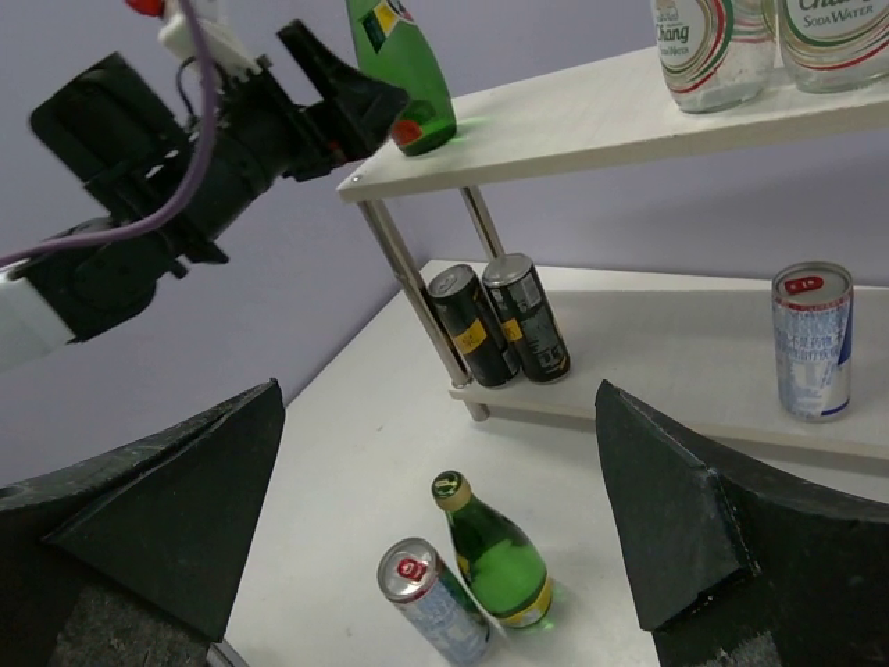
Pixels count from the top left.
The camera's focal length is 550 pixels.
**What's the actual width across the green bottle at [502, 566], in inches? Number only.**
2.3

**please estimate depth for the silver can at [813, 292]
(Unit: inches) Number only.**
15.7

